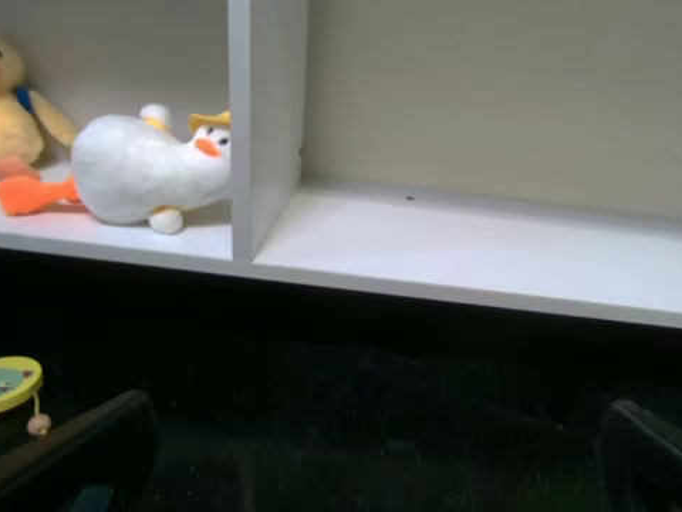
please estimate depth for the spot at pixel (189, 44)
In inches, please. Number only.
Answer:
16.7
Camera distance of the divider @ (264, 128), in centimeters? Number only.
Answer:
31.2
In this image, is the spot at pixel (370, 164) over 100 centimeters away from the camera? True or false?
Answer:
false
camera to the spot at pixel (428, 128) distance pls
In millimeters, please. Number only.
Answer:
458
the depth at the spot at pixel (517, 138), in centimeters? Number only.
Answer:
45.5
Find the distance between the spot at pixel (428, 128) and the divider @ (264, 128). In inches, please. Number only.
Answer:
8.1
